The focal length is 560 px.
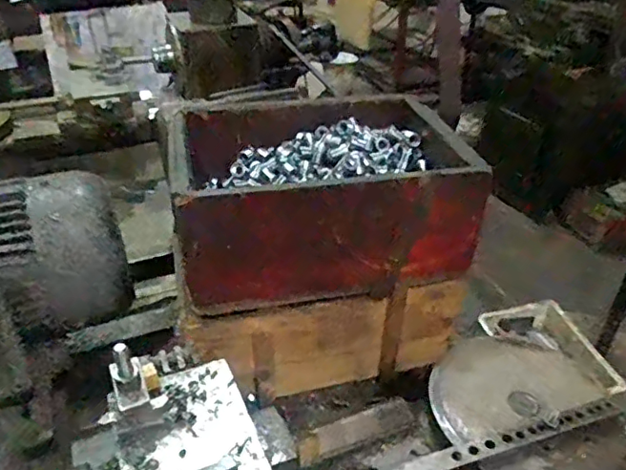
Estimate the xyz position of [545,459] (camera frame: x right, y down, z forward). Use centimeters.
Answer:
(21.8, 21.0, 52.0)

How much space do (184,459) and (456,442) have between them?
0.258 m

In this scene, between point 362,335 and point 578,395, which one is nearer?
point 578,395

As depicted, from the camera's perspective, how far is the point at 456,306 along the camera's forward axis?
0.721 meters

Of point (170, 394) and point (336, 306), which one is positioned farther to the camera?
point (336, 306)

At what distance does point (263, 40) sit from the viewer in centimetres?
131.5

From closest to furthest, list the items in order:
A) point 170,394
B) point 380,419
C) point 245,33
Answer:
1. point 170,394
2. point 380,419
3. point 245,33

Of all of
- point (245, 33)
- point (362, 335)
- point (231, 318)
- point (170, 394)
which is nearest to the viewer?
point (170, 394)

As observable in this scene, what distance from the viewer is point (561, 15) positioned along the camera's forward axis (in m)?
2.203

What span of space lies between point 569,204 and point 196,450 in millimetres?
2161

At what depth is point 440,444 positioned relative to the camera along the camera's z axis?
0.574m

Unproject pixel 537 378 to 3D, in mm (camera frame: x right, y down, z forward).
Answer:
(242, 155, 599)

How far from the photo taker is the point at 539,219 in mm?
2367

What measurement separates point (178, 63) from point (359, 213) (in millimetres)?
801

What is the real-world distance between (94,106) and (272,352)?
0.687 metres

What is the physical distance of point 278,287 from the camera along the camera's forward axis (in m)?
0.646

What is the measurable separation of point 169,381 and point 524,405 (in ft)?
1.175

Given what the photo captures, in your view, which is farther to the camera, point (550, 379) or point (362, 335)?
point (362, 335)

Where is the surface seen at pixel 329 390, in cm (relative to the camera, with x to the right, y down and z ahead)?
(2.3, 21.1, 75.3)

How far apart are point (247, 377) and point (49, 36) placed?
2457mm

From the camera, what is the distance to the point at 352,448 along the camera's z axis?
0.556 metres

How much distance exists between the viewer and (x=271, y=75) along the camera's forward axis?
4.505 feet

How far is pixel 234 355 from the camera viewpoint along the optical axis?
2.197 ft
